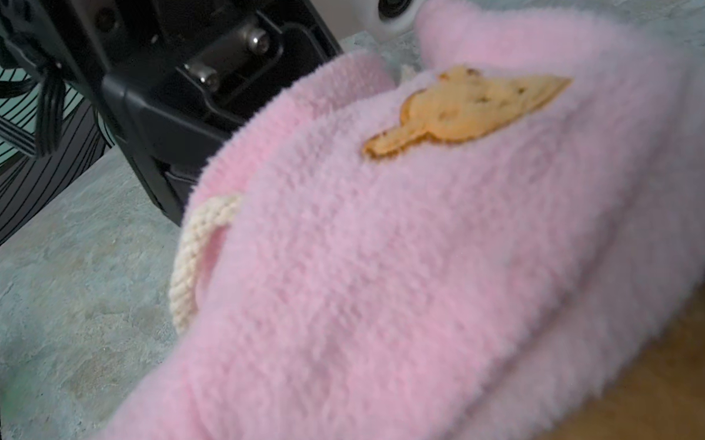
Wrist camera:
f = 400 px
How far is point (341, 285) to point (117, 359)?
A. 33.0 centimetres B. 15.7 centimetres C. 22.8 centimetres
A.
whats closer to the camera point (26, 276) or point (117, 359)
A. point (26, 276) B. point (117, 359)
B.
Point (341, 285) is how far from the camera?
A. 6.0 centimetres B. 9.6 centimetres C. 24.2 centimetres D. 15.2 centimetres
A.
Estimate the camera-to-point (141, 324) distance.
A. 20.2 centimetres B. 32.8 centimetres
B.
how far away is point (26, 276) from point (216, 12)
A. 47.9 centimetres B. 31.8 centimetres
A.
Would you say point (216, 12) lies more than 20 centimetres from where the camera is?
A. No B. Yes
A.
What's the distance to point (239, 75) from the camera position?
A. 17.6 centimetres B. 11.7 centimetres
B.
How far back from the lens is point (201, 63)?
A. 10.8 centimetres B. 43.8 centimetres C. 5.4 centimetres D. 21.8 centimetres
A.
